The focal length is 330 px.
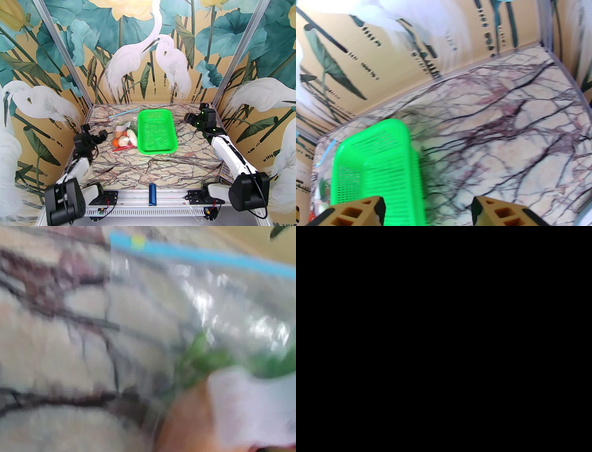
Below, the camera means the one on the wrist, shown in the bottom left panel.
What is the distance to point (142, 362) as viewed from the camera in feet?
0.940

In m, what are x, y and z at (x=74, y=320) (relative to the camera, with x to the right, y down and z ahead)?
(-0.063, -0.015, 0.281)

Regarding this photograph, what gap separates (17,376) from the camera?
23.0 cm

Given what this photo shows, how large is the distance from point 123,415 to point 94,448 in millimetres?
37

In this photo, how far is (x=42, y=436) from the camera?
214 millimetres

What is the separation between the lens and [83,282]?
1.021 feet

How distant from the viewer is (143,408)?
26.1 cm

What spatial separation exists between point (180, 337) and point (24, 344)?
148 millimetres

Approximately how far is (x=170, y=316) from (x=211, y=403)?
14.3 cm

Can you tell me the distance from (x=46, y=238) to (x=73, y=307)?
0.095m

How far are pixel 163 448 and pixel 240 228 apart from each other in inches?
14.70

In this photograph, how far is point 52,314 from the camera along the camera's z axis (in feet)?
0.901

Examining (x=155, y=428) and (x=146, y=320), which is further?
(x=146, y=320)

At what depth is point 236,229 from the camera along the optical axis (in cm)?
48.1

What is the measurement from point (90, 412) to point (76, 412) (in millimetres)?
10

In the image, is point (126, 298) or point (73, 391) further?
point (126, 298)

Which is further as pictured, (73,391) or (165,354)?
(165,354)

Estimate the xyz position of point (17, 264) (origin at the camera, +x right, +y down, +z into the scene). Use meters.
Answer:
(-0.123, -0.069, 0.289)

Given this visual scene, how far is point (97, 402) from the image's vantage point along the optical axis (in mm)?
247

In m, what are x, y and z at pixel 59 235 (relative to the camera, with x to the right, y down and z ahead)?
(-0.094, -0.110, 0.335)

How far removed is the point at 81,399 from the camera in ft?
0.796
